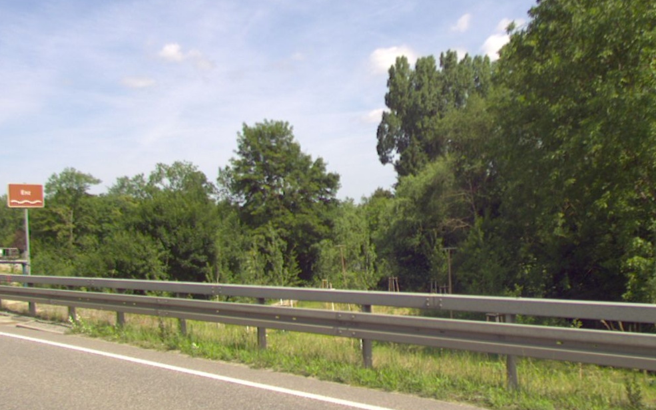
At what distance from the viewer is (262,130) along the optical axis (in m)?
65.1

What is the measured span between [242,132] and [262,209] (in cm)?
828

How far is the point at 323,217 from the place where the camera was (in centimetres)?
6477

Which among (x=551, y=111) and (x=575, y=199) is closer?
(x=551, y=111)

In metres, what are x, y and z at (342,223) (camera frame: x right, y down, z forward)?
(1.39, 1.76, 62.31)

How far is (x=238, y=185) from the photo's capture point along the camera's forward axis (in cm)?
6425

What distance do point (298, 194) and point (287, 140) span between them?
17.4 ft

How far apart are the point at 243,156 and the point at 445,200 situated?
71.1ft

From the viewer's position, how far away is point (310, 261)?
239 feet

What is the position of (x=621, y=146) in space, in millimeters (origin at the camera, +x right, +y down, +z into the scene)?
(9791, -1894, 21942)

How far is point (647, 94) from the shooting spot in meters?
22.3

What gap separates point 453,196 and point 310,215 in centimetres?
1446

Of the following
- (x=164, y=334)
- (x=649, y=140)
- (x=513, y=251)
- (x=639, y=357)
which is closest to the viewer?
(x=164, y=334)

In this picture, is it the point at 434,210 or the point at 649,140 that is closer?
the point at 649,140

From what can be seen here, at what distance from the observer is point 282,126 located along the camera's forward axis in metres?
65.1

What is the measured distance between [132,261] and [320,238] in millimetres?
22039

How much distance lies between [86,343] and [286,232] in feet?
173

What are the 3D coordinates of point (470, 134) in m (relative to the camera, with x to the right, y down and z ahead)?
(10.43, -4.97, 48.59)

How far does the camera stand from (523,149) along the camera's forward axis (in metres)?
28.8

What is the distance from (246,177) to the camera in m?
64.8

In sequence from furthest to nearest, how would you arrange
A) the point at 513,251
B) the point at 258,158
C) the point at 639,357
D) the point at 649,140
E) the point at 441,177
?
the point at 258,158, the point at 441,177, the point at 513,251, the point at 639,357, the point at 649,140

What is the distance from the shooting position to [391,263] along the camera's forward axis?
53.8m

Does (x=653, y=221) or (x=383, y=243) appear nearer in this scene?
(x=653, y=221)
